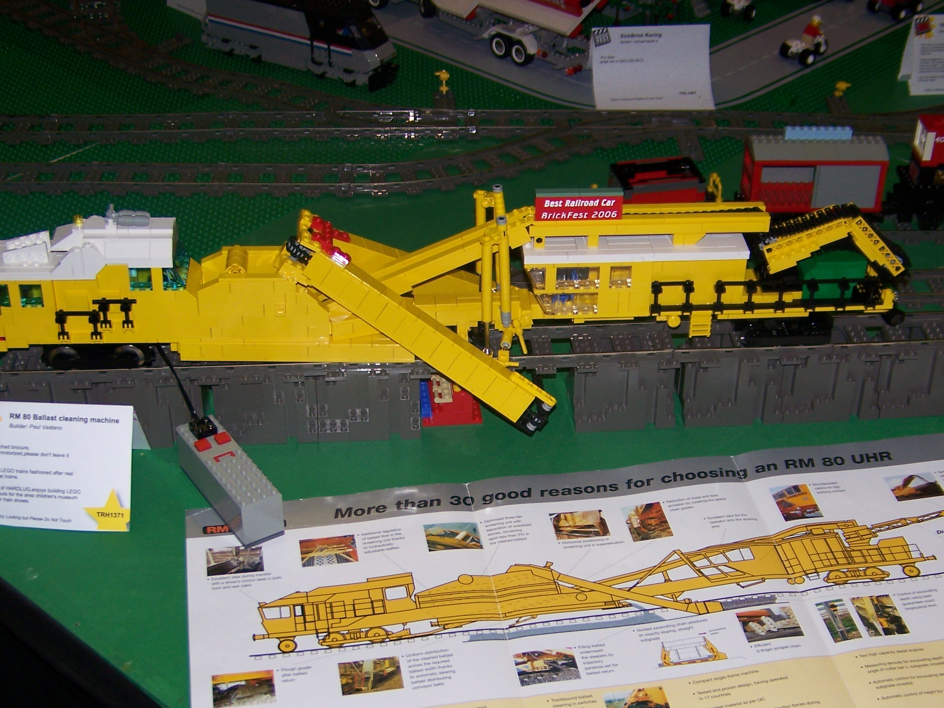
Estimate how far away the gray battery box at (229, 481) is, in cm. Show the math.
Endpoints: (186, 423), (274, 536)
Real span ≈ 10.7 cm
Span in the image = sqrt((274 - 186)^2 + (536 - 423)^2) = 143 px
Focal length ≈ 1360 px
Depth = focal length * real span / span in the image = 1360 * 10.7 / 143 = 101.8 cm
